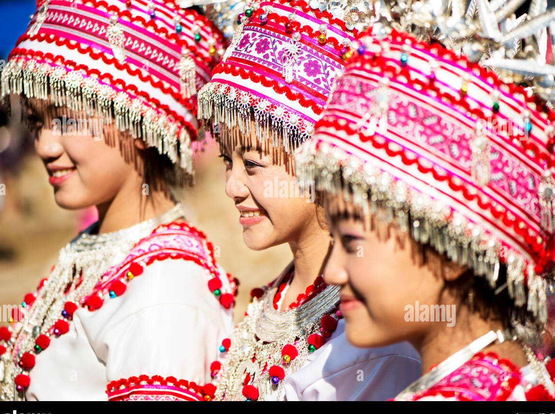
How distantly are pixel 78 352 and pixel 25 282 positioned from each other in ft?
24.0

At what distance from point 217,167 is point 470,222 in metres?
11.2

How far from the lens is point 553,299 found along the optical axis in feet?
12.1

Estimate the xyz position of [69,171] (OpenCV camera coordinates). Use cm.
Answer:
(-92, -16, 291)

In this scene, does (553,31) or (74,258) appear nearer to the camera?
(553,31)

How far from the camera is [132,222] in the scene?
9.93ft

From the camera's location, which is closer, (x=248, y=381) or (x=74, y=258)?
(x=248, y=381)

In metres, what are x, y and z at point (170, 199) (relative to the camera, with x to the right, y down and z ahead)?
(-0.51, -0.04, 3.15)

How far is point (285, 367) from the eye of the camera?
235 cm

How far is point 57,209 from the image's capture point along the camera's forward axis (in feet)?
39.3

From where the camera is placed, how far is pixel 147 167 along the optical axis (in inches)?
121

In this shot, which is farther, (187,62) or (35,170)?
(35,170)

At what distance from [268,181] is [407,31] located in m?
0.78

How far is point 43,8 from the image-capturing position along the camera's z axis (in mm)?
2932

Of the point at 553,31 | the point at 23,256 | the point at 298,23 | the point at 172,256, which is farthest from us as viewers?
the point at 23,256

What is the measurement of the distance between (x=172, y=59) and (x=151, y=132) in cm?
33

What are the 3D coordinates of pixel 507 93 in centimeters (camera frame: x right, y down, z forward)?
(60, -30, 170)

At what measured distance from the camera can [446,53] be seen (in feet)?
5.67

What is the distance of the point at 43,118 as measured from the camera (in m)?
2.91

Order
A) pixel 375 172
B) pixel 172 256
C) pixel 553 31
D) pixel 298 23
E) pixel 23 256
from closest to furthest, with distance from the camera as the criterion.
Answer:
pixel 375 172 → pixel 553 31 → pixel 298 23 → pixel 172 256 → pixel 23 256

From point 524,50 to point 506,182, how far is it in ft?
1.36

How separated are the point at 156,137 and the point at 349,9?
1025mm

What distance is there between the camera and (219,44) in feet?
9.81
